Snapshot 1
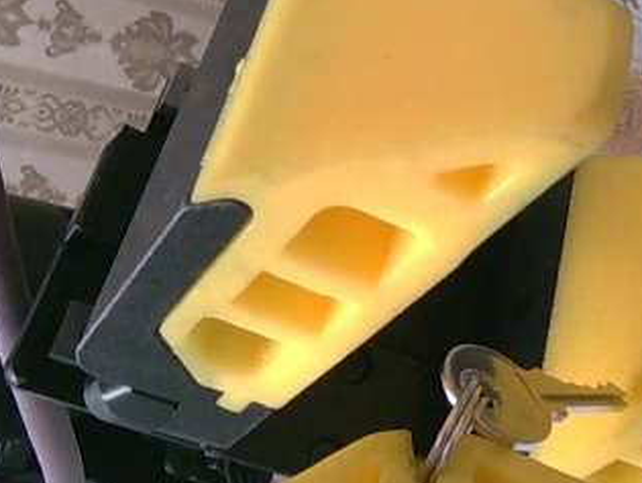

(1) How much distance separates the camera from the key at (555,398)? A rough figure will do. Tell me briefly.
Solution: Looks like 10 cm.
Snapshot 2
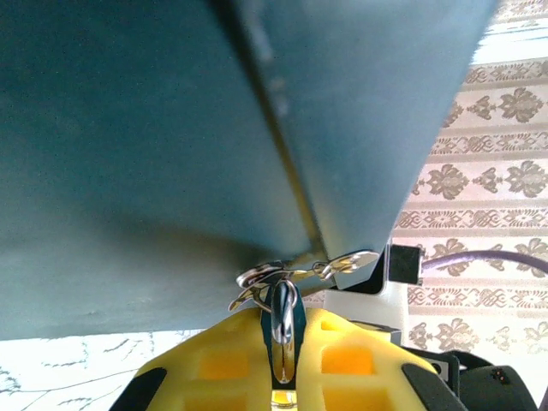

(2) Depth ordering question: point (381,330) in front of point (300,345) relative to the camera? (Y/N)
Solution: N.
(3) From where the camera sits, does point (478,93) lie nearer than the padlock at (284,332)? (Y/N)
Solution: N.
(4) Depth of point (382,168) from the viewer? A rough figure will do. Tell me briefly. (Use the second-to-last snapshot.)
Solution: It's about 7 cm away.
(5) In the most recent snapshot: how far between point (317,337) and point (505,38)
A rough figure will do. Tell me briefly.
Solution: Best guess: 76 cm.
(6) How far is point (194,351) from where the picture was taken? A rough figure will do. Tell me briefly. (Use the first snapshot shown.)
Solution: It's about 9 cm away.
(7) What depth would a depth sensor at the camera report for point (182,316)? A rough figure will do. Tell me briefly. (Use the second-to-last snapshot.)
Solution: I'd estimate 9 cm.
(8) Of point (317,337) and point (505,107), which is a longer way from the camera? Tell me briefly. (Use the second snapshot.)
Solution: Point (505,107), I'd say.
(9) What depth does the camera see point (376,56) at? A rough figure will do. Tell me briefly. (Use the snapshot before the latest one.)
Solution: That's 7 cm.
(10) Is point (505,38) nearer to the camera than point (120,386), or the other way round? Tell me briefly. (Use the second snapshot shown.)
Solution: Point (120,386) is closer to the camera.
